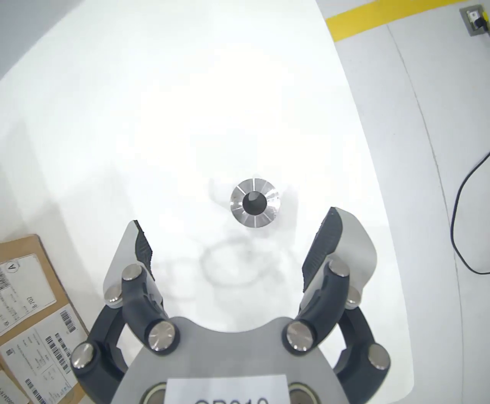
**Is the small metal collet at (253, 202) more than 2 cm in width?**
Yes.

**Report the depth value at the small metal collet at (253, 202). I need it in cm.**
13.8 cm.

